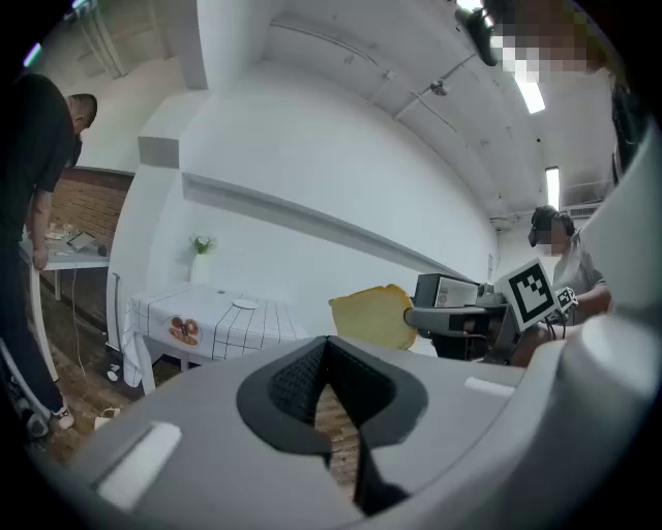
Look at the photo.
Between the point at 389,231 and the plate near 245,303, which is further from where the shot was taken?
The point at 389,231
